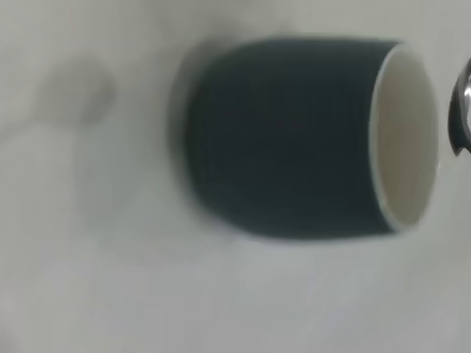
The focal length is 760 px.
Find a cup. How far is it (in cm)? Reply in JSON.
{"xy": [312, 134], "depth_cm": 29.1}
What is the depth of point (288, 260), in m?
0.42
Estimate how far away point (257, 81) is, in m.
0.31
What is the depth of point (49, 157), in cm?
26.7
